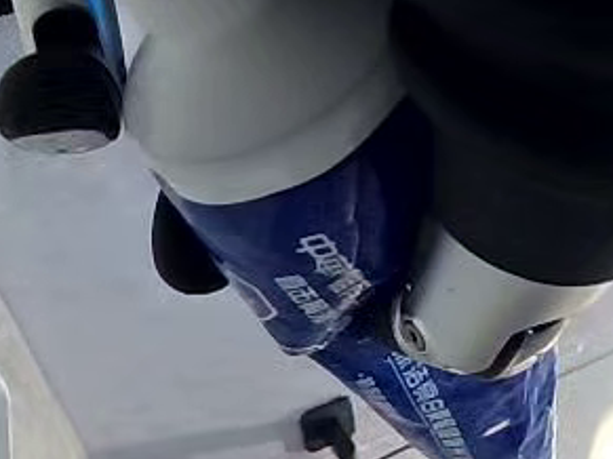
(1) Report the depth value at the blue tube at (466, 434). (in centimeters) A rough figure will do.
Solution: around 12 centimeters
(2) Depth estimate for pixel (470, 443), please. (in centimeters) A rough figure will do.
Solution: around 12 centimeters
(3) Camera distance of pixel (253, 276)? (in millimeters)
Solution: around 84 millimeters
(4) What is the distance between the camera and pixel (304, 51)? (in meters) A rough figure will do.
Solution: around 0.06 meters
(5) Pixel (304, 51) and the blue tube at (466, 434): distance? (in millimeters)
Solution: around 81 millimeters
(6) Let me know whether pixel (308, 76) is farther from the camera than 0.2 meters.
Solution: no
